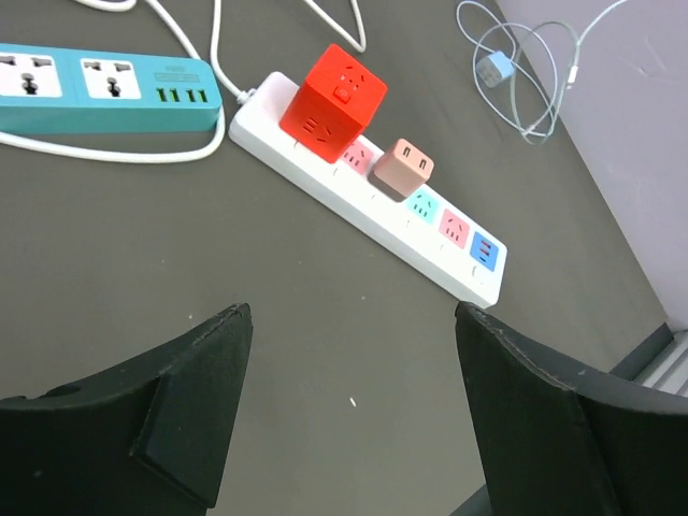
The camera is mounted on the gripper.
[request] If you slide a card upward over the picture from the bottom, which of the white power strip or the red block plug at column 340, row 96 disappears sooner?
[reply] the white power strip
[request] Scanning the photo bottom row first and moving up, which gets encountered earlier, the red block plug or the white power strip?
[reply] the white power strip
